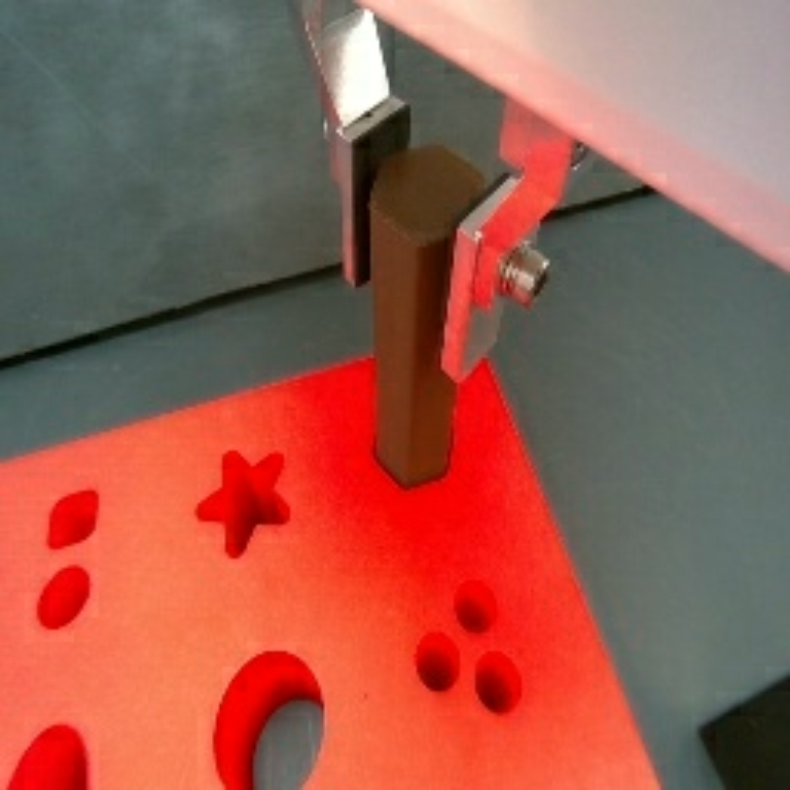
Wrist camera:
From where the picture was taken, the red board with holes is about 7.0 inches away.
